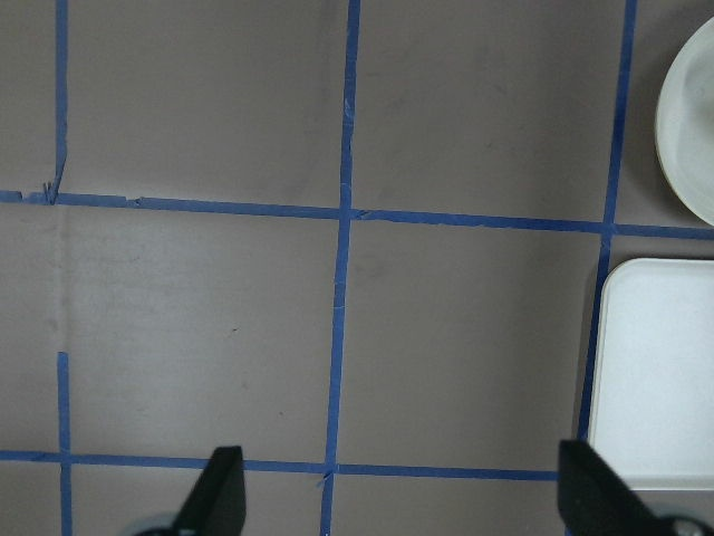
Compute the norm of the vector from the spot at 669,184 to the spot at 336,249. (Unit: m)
approximately 0.307 metres
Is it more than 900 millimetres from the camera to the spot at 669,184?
no
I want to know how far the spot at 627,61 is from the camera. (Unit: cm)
approximately 45.1 centimetres
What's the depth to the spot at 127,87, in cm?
approximately 44.0 centimetres
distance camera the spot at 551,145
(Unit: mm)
approximately 460 millimetres
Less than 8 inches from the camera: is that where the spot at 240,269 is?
no
